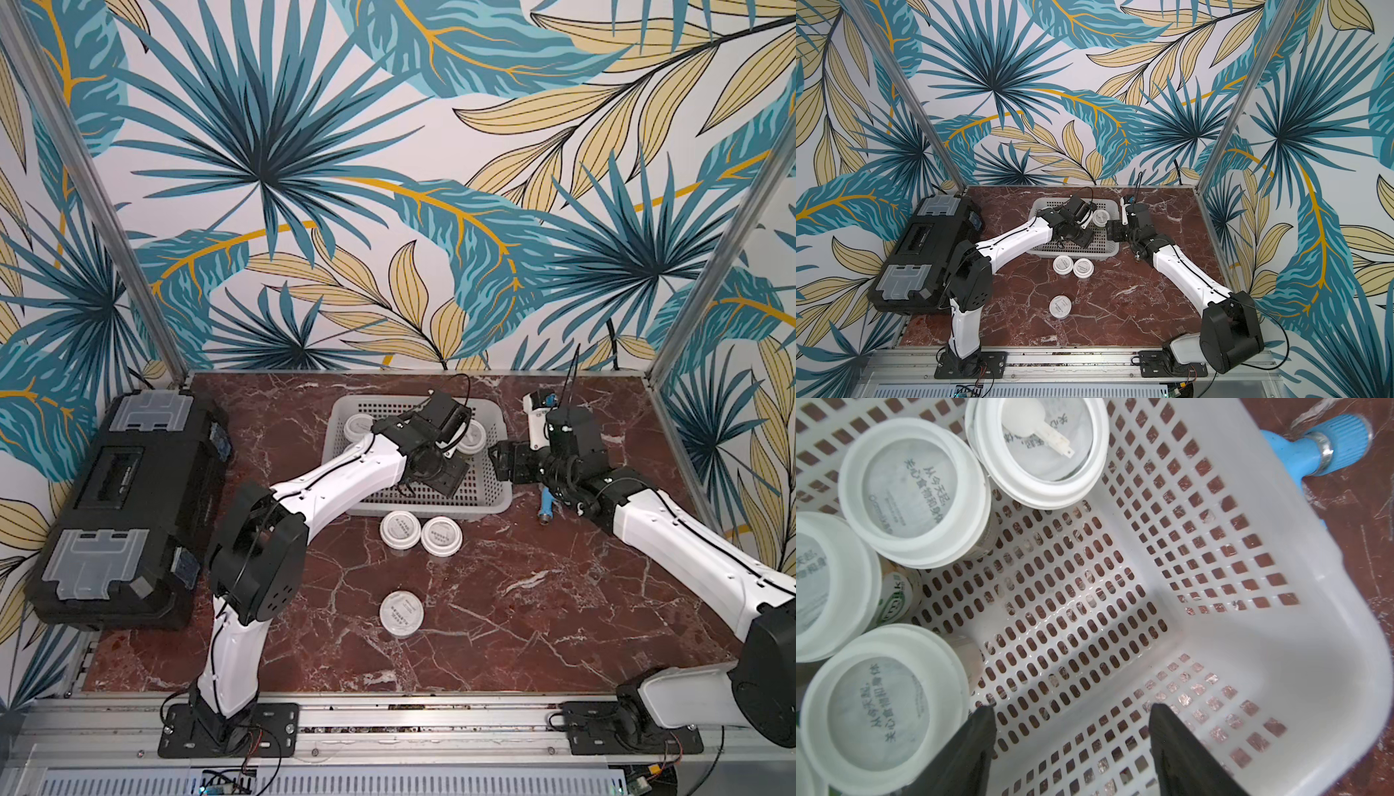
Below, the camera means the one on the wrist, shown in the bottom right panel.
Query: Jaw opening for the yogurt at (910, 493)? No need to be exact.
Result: 7 centimeters
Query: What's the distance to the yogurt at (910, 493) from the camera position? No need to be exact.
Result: 13 centimeters
